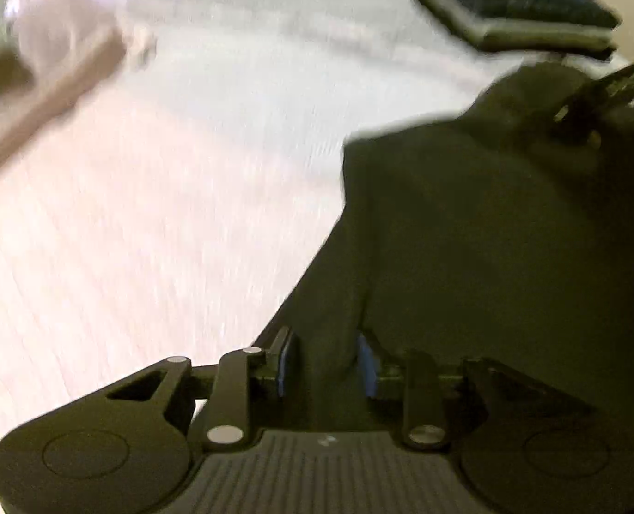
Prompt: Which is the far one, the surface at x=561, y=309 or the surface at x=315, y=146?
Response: the surface at x=315, y=146

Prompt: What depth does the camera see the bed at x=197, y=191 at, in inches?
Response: 10.0 inches

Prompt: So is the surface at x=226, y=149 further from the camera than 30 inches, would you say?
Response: nope

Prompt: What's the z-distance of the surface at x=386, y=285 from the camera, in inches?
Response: 6.7 inches

